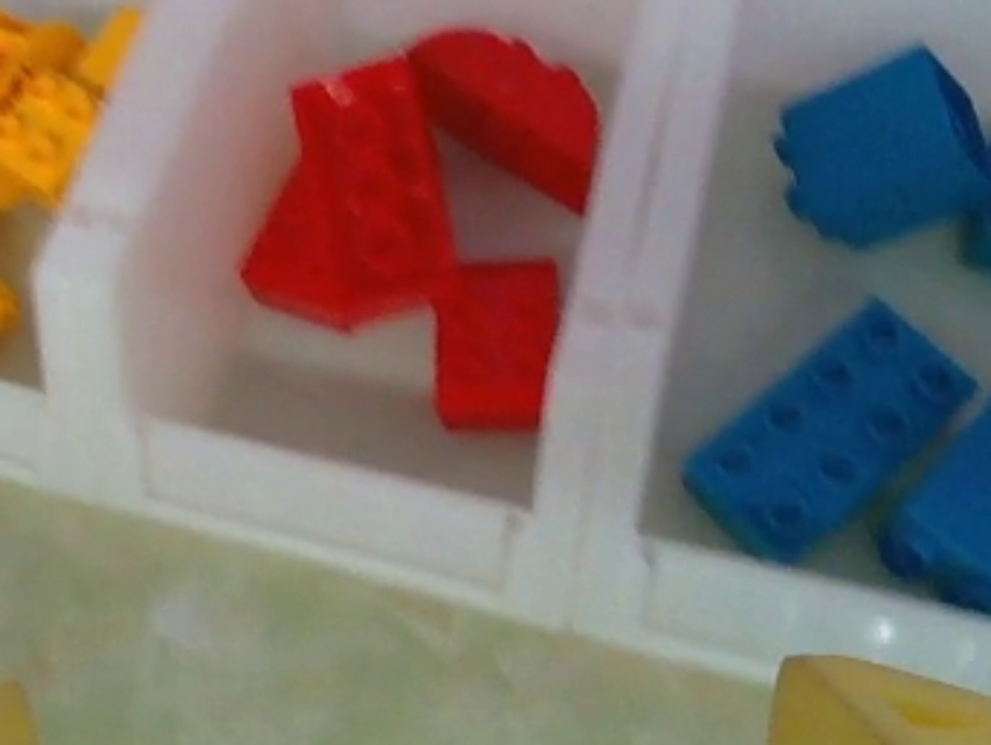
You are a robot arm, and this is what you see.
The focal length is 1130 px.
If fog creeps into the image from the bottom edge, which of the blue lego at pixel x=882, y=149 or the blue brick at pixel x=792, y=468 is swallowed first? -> the blue brick
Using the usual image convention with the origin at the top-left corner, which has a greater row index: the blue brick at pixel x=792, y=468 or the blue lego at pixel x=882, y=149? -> the blue brick
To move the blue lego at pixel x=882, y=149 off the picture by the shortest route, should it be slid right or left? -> right
